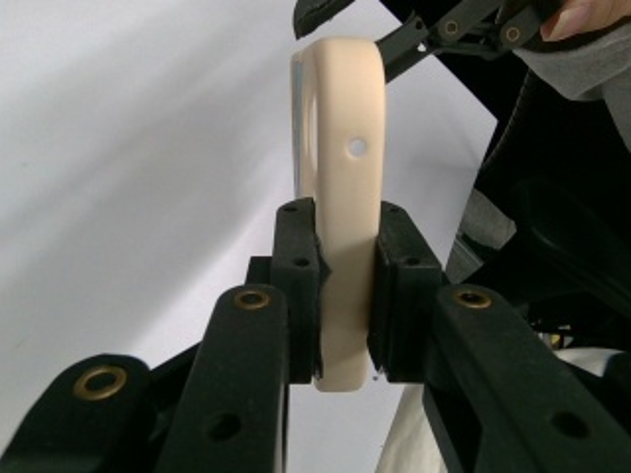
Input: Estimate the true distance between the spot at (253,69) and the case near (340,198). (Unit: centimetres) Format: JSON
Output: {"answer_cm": 26.7}
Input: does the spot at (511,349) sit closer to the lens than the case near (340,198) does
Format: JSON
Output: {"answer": true}
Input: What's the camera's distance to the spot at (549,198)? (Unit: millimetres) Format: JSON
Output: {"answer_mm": 380}
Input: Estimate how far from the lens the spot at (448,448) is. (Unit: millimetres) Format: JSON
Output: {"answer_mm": 72}
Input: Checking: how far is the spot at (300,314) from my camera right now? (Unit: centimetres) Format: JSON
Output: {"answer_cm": 8.4}
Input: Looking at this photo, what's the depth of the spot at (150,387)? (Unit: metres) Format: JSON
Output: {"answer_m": 0.061}
